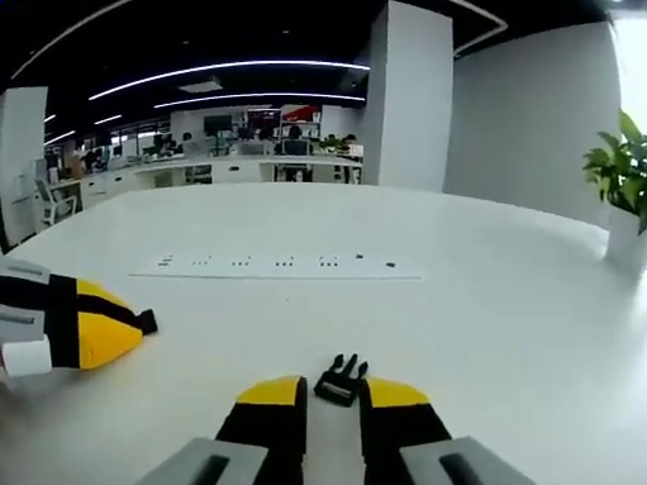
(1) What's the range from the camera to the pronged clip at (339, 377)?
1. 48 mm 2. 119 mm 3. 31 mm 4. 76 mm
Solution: 2
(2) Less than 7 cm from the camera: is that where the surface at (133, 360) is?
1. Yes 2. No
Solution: 2
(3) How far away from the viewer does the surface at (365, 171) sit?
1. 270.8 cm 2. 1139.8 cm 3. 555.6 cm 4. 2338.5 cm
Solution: 1
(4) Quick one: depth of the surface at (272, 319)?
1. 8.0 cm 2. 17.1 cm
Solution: 2
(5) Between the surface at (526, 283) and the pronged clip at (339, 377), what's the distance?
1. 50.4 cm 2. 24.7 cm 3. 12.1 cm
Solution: 2
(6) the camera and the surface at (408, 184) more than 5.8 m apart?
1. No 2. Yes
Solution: 1
